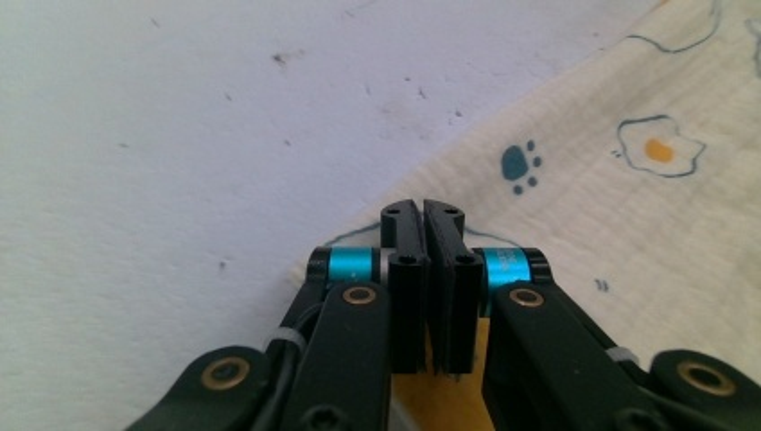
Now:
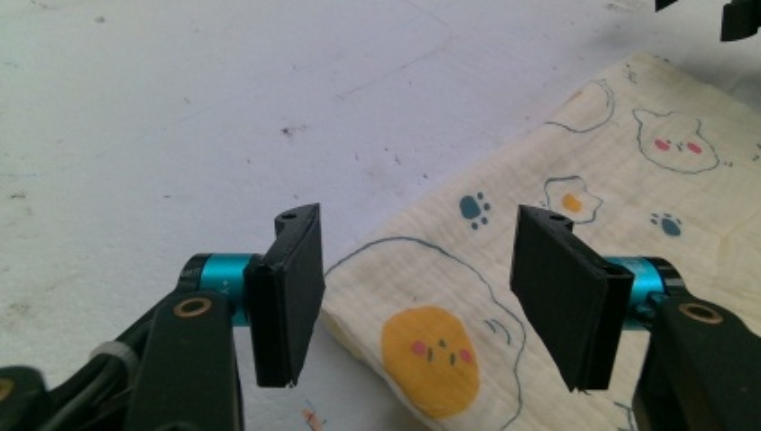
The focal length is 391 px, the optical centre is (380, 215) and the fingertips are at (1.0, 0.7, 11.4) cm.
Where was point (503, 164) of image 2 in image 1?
[566, 98]
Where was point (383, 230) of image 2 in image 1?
[400, 192]
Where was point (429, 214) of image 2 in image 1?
[460, 175]
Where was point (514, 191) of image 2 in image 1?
[576, 138]
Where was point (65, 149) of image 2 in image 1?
[3, 88]
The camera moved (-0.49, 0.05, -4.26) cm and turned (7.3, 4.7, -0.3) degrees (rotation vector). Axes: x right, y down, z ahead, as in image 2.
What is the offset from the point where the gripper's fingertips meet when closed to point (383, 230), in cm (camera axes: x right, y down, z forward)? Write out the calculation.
Same point in image 1: (400, 192)
Lens distortion: small
With the camera's turn undone = (400, 192) rotated by (-7.3, -4.7, 0.3) degrees = (368, 242)
Parallax in x = 368 - 383 = -15 px
Pixels from centre = 368 - 380 = -12 px
Depth = (focal length · move right - pixels from centre · move ahead) / parallax = (391 · (-0.49) - (-12) · (-4.26)) / (-15) = (-191.59 - 51.12) / (-15) = -242.71 / (-15) = 16.2 cm
Right of the camera = (x - centre x) · depth / focal length = (383 - 380) · 16.2 / 391 = 0.1 cm
Down from the camera = (y - centre y) · depth / focal length = (230 - 215) · 16.2 / 391 = 0.6 cm
Offset = (right, down, depth) - fingertips = (0.1, 0.6, 16.2) - (1.0, 0.7, 11.4) = (-0.9, -0.1, 4.8) cm
Between the fingers? no
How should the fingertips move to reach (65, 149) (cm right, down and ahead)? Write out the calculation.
Same point in image 1: (3, 88)
Lens distortion: small
With the camera's turn undone = (3, 88) rotated by (-7.3, -4.7, 0.3) degrees = (-49, 131)
Parallax in x = -49 - 65 = -114 px
Pixels from centre = -49 - 380 = -429 px
Depth = (focal length · move right - pixels from centre · move ahead) / parallax = (391 · (-0.49) - (-429) · (-4.26)) / (-114) = (-191.59 - 1827.54) / (-114) = -2019.13 / (-114) = 17.7 cm
Right of the camera ≈ -14.5 cm
Down from the camera ≈ -3.0 cm
Offset = (right, down, depth) - fingertips = (-14.5, -3.0, 17.7) - (1.0, 0.7, 11.4) = (-15.5, -3.7, 6.3) cm
Between the fingers? no
